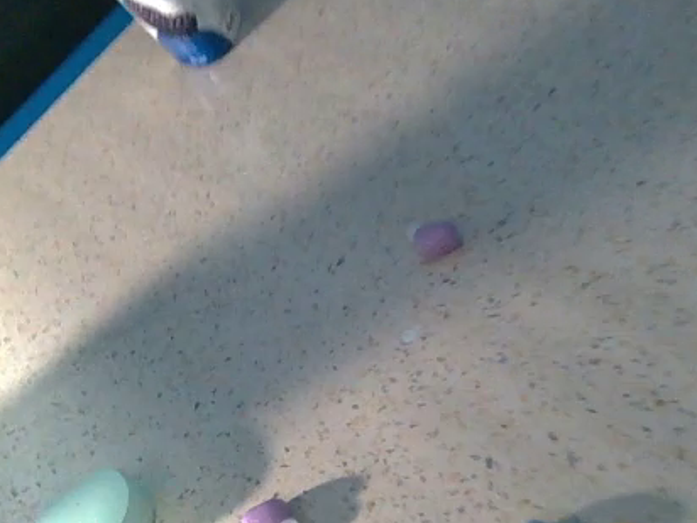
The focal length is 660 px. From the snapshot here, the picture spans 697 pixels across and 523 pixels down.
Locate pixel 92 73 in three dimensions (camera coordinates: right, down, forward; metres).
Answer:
(-0.232, -0.169, 0.609)

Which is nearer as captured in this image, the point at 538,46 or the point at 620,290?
the point at 620,290

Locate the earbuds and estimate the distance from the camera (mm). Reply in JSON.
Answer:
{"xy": [266, 518], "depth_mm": 269}

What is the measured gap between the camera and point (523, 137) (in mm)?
346

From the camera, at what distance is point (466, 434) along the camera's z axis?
26.8cm

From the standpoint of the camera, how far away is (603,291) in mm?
279

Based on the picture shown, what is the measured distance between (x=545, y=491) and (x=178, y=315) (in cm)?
22.8

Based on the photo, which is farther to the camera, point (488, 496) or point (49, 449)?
point (49, 449)

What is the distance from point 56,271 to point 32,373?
0.08 m

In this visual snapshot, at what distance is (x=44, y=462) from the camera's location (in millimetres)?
360

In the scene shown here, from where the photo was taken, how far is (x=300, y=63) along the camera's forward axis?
472 mm

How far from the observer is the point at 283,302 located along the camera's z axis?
1.157 ft

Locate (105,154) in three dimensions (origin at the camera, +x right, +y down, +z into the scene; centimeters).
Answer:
(-18.8, -8.2, 51.9)

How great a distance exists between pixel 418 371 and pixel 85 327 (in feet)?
0.75

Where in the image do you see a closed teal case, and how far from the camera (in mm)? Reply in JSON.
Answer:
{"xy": [93, 510], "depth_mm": 294}

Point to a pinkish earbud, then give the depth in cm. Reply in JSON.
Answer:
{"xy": [435, 239], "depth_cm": 32.2}

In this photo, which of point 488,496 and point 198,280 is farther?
point 198,280

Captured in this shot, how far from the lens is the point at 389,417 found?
0.29m

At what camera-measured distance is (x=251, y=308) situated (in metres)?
0.36

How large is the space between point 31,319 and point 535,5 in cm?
37.6
